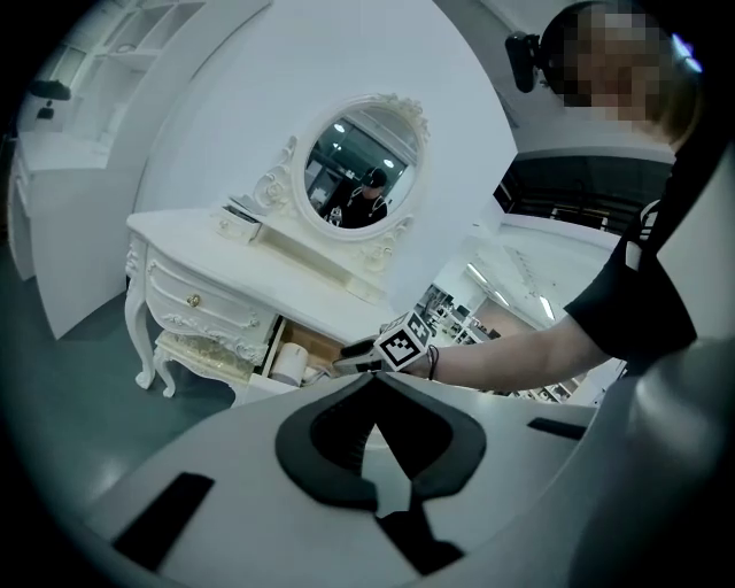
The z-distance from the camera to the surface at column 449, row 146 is 64 cm.
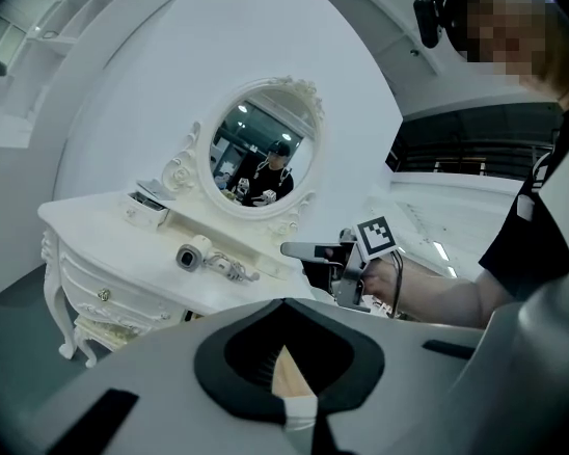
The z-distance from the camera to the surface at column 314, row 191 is 75 cm.
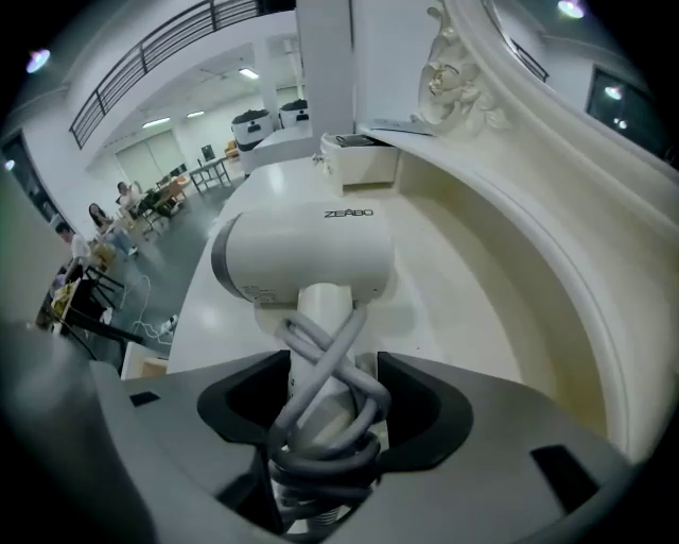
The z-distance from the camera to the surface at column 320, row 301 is 10 cm.
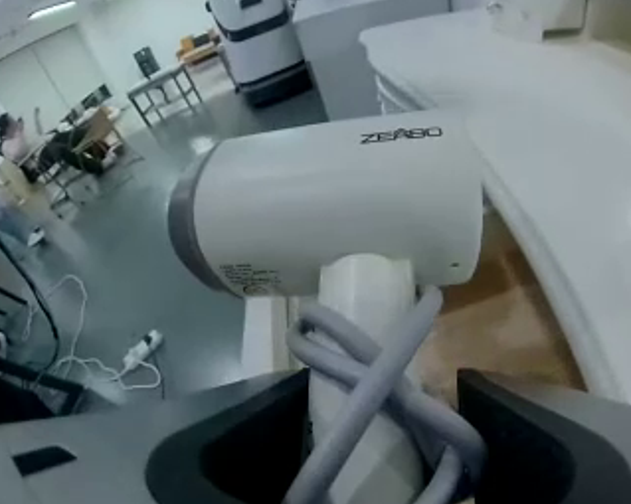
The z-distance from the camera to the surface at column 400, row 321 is 10 cm.
